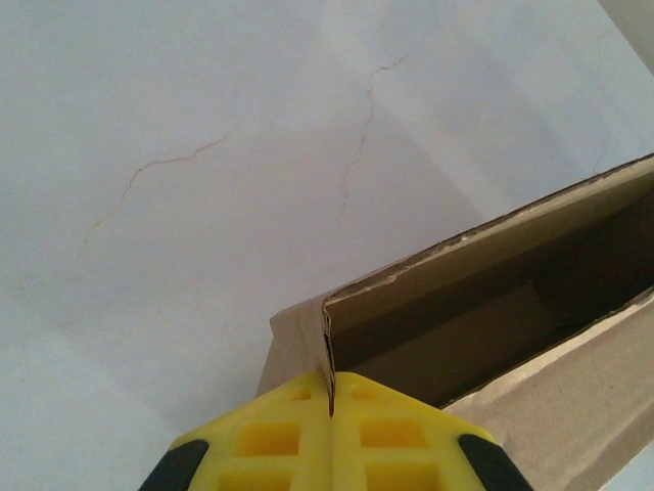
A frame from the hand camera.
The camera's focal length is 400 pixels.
The surface at (629, 149) sits 49cm from the camera.
distance from the surface at (91, 409) to the surface at (68, 106) is roughly 21cm
Looking through the camera, the surface at (417, 100) is about 40cm away.
A straight line from the surface at (480, 125) to the surface at (417, 100) would be 7cm long.
The scene depth at the surface at (205, 408) is 24cm.
The surface at (68, 106) sits 29cm from the camera.
